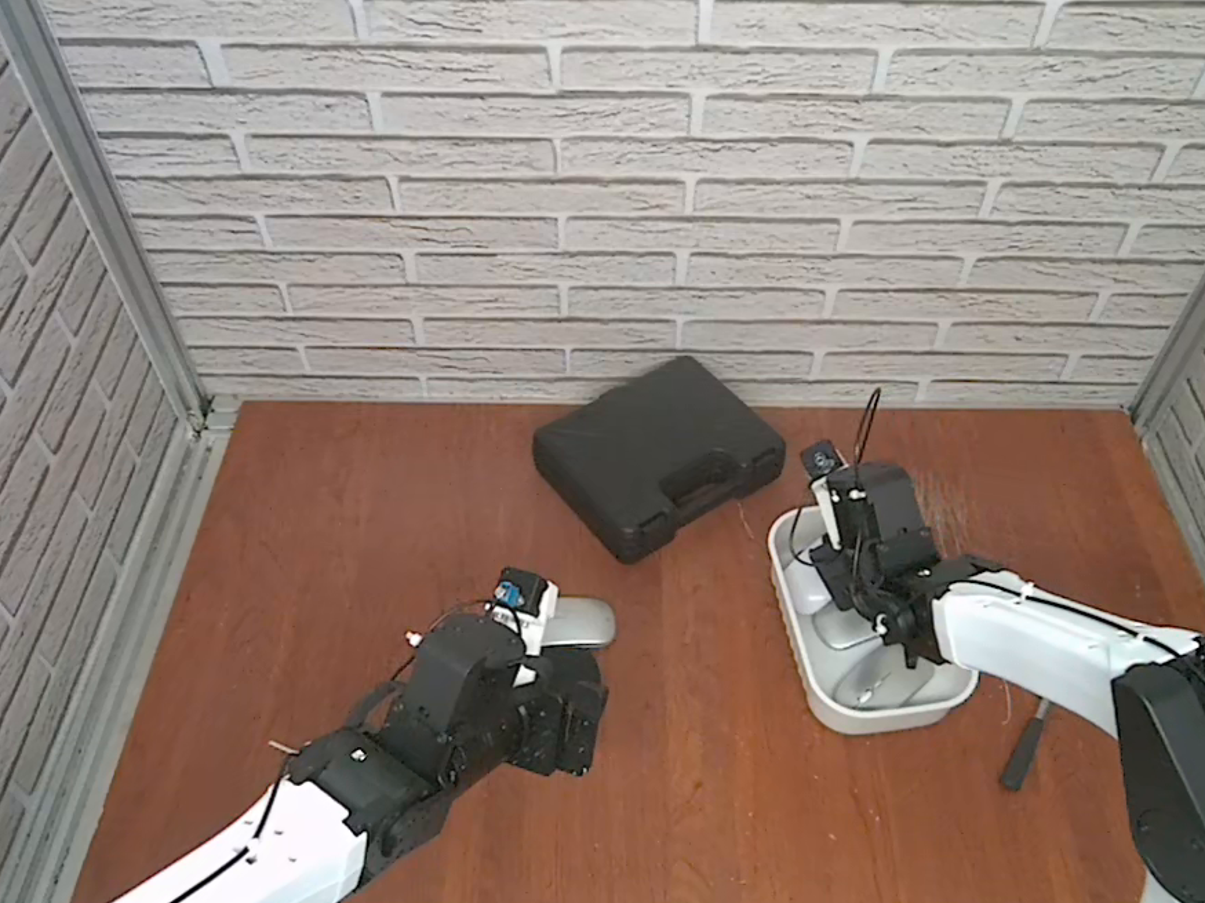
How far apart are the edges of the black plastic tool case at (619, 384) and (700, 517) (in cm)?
19.5
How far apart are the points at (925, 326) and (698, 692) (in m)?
0.522
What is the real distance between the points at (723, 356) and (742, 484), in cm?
19.0
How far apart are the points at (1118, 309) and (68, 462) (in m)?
1.155
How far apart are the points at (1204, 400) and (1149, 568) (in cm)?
22.9
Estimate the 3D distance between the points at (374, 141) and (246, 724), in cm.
58.8
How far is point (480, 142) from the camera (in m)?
1.002
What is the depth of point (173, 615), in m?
1.044
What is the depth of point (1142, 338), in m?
1.187
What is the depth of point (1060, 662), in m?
0.595
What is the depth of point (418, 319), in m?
1.175
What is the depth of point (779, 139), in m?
0.999
